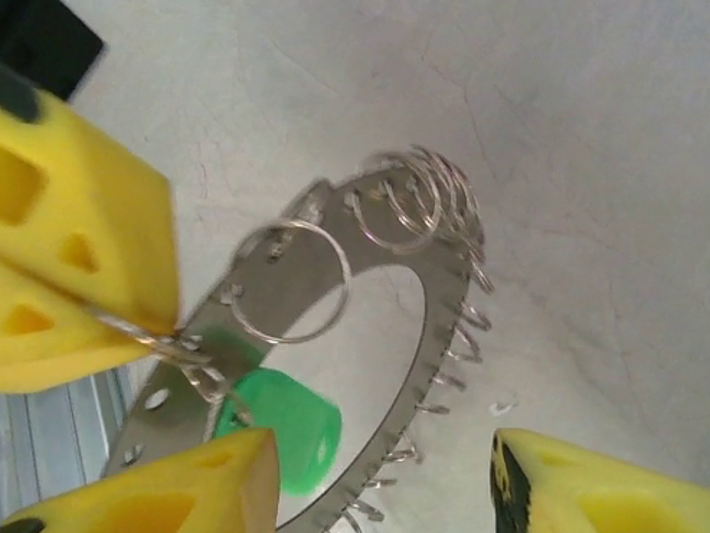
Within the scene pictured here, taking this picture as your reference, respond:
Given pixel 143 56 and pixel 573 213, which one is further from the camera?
pixel 143 56

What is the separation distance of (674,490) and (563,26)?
0.882 feet

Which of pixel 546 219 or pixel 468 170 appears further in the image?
pixel 468 170

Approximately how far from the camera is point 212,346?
0.100 meters

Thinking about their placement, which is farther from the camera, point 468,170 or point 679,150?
point 468,170

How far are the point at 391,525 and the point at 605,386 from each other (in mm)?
102

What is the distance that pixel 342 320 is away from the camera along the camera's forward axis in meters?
0.273

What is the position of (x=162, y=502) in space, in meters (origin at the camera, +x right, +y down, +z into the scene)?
(-0.024, 0.030, 0.073)

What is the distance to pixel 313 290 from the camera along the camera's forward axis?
0.368 feet

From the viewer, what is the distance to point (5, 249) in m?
0.084

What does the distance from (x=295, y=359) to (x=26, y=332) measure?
0.634ft

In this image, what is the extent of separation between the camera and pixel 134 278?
0.292 ft

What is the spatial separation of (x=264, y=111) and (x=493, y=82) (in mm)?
138

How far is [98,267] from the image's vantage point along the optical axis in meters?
0.087

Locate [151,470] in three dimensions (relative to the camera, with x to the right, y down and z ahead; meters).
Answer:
(-0.027, 0.027, 0.078)

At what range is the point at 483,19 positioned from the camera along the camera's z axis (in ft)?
0.991

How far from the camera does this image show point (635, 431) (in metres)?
0.209

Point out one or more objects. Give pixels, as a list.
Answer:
- keyring (437, 345)
- green cylinder (281, 424)
